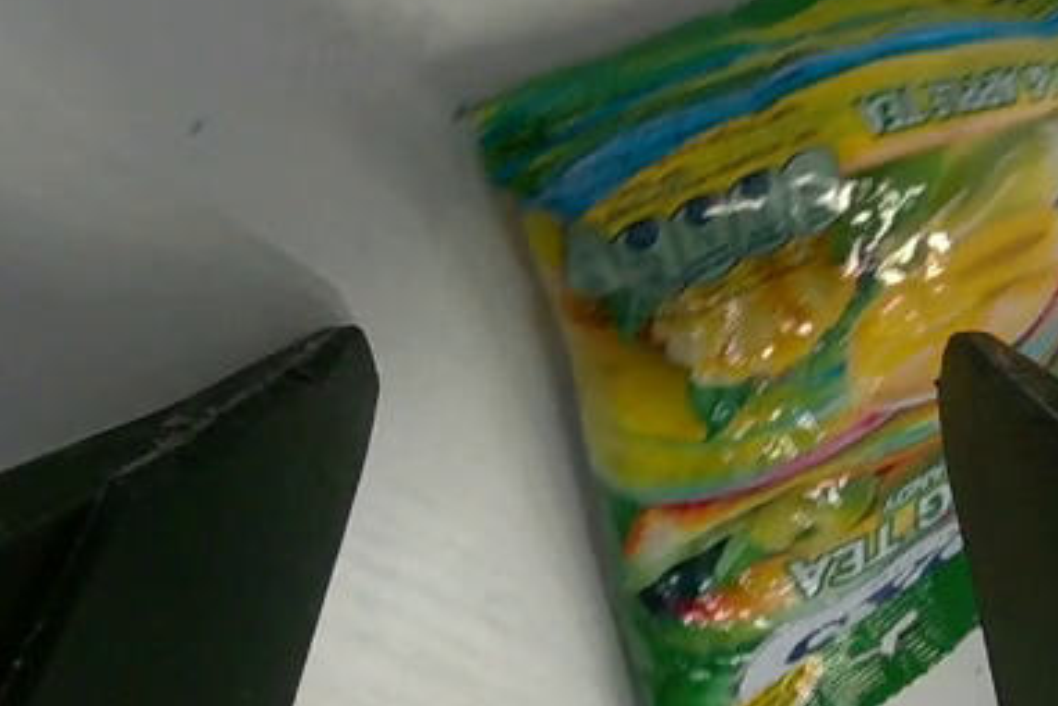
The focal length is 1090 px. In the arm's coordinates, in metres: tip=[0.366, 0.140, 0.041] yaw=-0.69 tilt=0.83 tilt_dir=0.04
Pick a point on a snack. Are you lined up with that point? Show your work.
Snack: pixel (846, 361)
Spot straight below the gripper: (646, 354)
Gap right in the image ≈ 0.032 m
Gap up in the image ≈ -0.009 m
Image right, in the arm's axes = (cos(yaw), sin(yaw)) = (cos(-0.69), sin(-0.69)) = (0.771, -0.637)
Image up, in the arm's axes = (-sin(yaw), cos(yaw)) = (0.637, 0.771)
Move = gap right × image right + gap up × image up = 0.032 × (0.771, -0.637) + (-0.009) × (0.637, 0.771) = (0.019, -0.027) m
Goal = tip + move = (0.366, 0.140) + (0.019, -0.027) = (0.385, 0.113) m
Length of the move = √(0.019² + (-0.027)²) = 0.033 m
Lined up (within 0.02 m)? 0.033 ≥ 0.02, so no
